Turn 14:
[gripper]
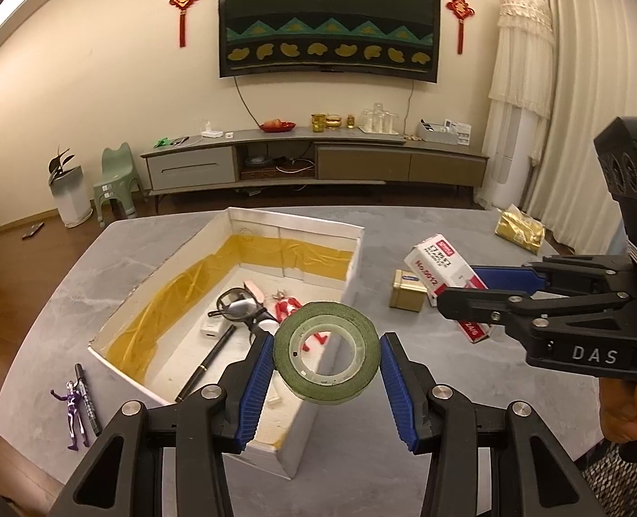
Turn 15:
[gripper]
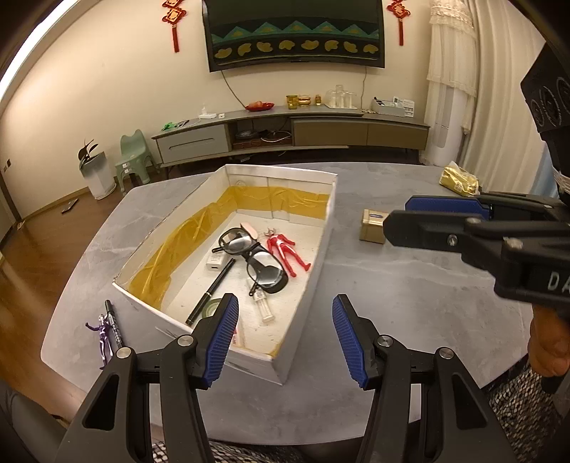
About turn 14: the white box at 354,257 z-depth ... 32.9 cm
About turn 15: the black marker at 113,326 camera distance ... 27.2 cm
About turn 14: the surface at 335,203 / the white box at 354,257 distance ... 144.7 cm
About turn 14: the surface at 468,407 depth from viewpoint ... 6.6 cm
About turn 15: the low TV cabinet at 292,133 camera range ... 148.6 cm
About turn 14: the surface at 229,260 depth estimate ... 46.2 cm
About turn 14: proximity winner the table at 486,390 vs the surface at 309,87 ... the table at 486,390
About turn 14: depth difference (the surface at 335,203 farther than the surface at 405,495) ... 153.6 cm
